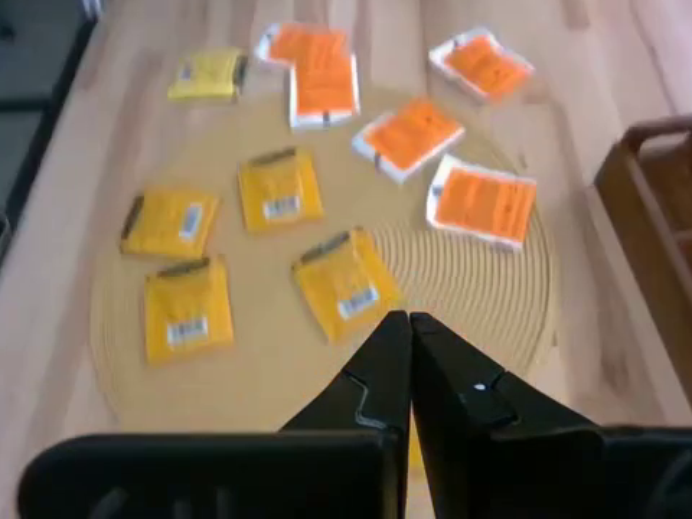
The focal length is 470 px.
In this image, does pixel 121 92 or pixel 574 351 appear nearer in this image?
pixel 574 351

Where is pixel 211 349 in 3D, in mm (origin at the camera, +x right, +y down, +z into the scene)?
(-99, 67, 351)

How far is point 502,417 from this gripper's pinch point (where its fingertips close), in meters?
0.05

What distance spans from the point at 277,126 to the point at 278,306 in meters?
0.18

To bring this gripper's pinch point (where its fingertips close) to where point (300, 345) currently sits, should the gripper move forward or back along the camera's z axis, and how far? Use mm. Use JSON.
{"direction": "forward", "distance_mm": 236}

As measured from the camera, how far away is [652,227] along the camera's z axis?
0.30 m

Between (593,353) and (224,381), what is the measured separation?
0.854 feet

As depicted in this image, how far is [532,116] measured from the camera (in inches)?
16.09

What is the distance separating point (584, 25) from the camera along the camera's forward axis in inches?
17.68

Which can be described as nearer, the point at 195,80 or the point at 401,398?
the point at 401,398

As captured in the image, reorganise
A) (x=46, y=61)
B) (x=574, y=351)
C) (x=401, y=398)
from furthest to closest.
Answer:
(x=46, y=61)
(x=574, y=351)
(x=401, y=398)

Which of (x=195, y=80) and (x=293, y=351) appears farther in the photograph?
(x=195, y=80)

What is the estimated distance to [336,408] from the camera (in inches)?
2.47

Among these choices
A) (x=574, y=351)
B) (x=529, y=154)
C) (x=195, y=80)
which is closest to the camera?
(x=574, y=351)

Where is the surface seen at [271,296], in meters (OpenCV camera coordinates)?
(-0.057, 0.028, 0.365)

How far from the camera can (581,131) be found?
1.292ft

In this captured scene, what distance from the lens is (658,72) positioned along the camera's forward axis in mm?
412

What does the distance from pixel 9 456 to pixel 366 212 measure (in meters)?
0.31

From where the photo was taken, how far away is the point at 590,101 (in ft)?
1.34

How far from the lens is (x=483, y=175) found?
1.249ft

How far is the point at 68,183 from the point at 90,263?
0.10m

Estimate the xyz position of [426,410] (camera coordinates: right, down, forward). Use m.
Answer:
(0.016, 0.029, 0.090)

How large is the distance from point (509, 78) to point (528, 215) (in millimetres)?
152

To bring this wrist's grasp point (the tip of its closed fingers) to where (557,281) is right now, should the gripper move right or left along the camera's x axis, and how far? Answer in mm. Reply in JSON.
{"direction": "right", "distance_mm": 140}

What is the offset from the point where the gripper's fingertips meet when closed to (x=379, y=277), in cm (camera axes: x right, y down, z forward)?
(1.0, -0.4, 24.8)

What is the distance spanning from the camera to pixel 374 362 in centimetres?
7.7

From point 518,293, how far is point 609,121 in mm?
188
